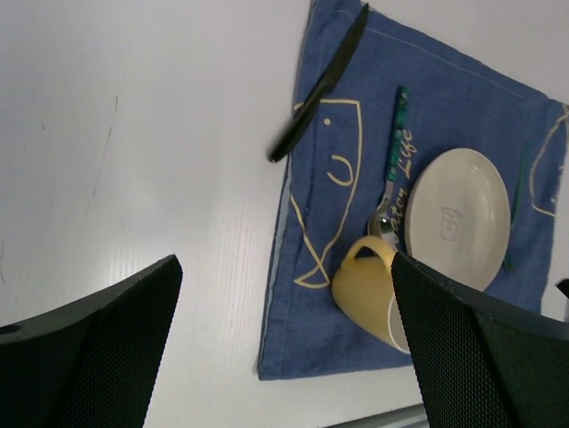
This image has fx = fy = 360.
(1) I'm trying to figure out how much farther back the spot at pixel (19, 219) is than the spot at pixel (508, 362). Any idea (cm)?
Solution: 19.7 cm.
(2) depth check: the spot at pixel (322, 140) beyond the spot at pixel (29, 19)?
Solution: Yes.
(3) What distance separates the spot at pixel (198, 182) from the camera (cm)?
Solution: 32.7 cm.
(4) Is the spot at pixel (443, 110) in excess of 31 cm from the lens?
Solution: Yes.
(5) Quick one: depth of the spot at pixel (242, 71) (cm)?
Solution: 33.9 cm.
